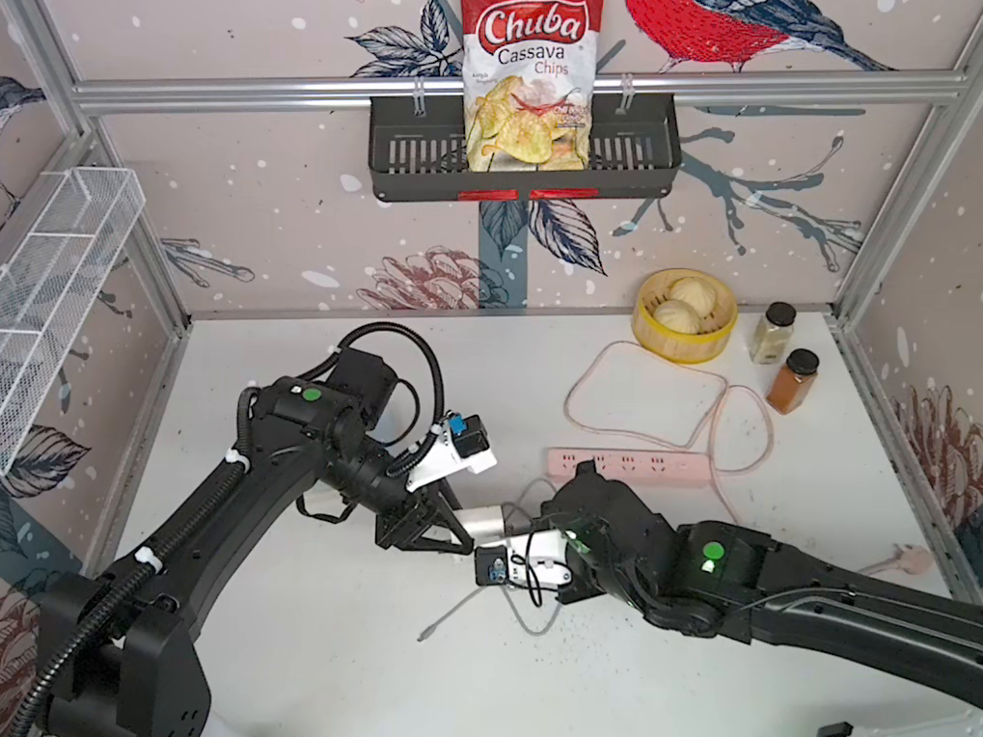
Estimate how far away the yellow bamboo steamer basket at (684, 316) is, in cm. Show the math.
True span ~ 17.9 cm
Edges: (632, 316), (736, 316)
Apparent span = 736 - 632 = 104 px
Focal length ~ 700 px
Distance from the camera = focal length * true span / apparent span = 700 * 17.9 / 104 = 120.5 cm
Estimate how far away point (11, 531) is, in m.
0.845
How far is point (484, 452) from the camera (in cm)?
68.0
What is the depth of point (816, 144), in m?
1.058
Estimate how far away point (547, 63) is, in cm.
85.6
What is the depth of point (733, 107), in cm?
101.9
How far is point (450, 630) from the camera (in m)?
0.884
